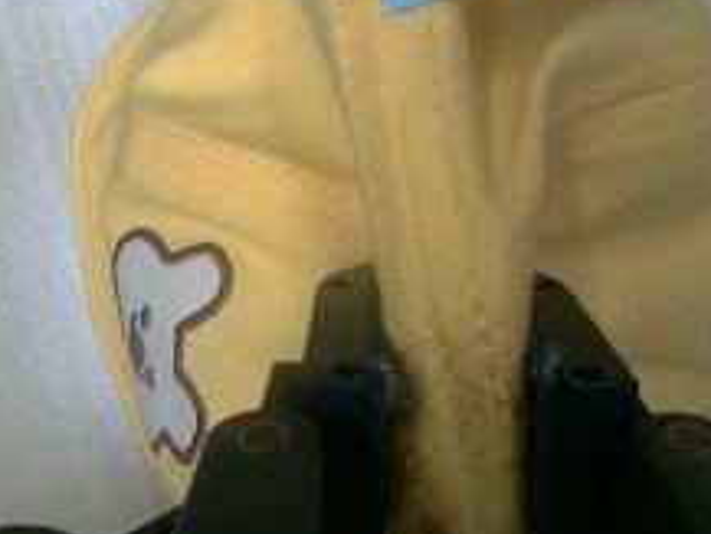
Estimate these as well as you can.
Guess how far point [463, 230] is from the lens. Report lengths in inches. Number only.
3.1
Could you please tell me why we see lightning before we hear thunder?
We see lightning first because light travels much faster than sound.
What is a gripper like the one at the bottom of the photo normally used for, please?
It is normally used for grasping and holding objects so they can be moved.
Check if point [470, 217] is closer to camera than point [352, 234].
yes
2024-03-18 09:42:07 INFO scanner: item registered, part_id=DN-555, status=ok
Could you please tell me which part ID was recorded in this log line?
The recorded part ID is DN-555.
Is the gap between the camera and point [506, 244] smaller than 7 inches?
yes
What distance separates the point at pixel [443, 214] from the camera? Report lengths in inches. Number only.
3.1
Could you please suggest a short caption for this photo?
Gripper holding yellow stitched fabric
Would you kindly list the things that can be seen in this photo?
There is a yellow stitched fabric item with a white cartoon patch outlined in brown, a pair of black gripper jaws, a small bit of blue at the top, and a pale surface.
